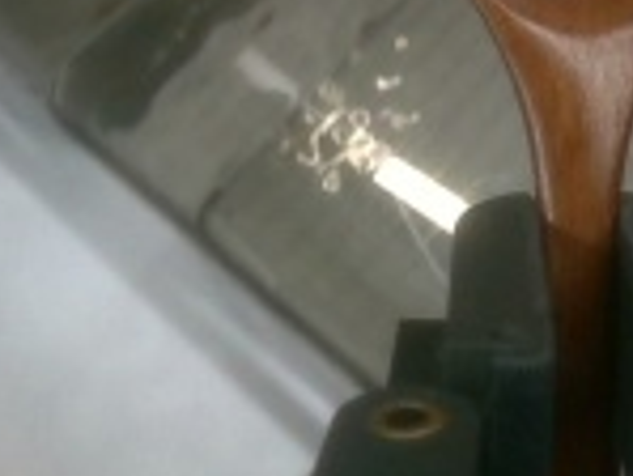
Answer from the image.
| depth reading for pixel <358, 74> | 278 mm |
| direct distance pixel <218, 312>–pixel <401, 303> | 51 mm |
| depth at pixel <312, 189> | 269 mm |
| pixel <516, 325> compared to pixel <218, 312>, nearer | Pixel <516, 325> |
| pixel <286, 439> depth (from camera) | 247 mm |
